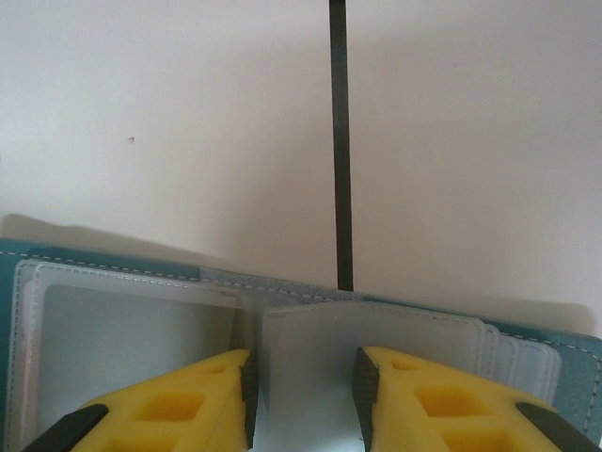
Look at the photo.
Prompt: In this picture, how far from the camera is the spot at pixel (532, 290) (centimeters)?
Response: 9.1

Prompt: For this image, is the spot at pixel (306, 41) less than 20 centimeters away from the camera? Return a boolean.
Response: True

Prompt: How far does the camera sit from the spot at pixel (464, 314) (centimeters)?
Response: 9.3

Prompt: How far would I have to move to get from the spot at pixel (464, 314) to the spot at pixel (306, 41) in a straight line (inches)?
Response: 3.1

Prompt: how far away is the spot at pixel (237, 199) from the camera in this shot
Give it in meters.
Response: 0.096

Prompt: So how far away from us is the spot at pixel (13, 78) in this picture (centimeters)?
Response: 9.9

